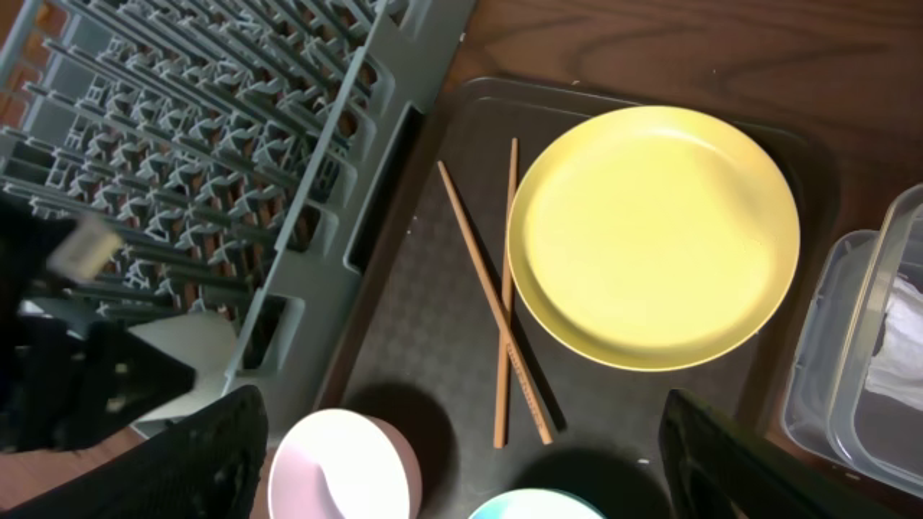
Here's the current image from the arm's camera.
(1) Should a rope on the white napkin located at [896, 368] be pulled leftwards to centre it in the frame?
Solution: yes
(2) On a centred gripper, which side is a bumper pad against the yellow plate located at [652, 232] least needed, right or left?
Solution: left
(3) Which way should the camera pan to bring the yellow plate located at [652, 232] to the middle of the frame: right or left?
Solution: right
